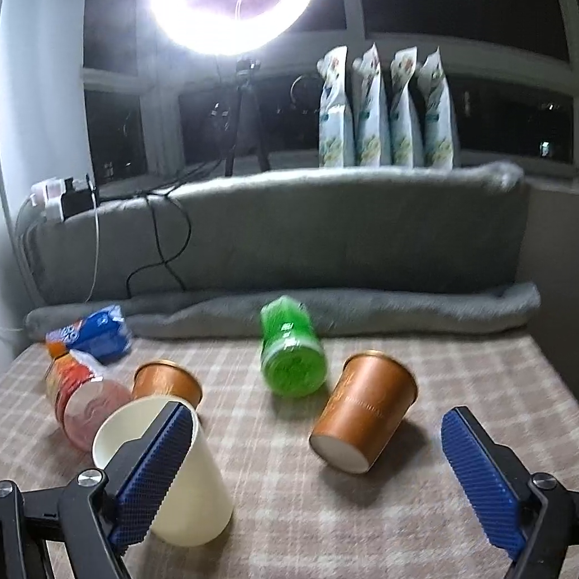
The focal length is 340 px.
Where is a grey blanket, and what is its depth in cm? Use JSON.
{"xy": [340, 313], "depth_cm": 43.3}
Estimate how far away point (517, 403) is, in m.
0.301
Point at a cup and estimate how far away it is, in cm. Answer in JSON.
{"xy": [374, 391], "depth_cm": 26.2}
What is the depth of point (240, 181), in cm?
42.9
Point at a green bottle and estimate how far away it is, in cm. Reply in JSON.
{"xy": [294, 363], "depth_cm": 33.1}
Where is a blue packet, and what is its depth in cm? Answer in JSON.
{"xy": [102, 336], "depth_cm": 40.2}
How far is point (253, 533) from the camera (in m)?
0.213
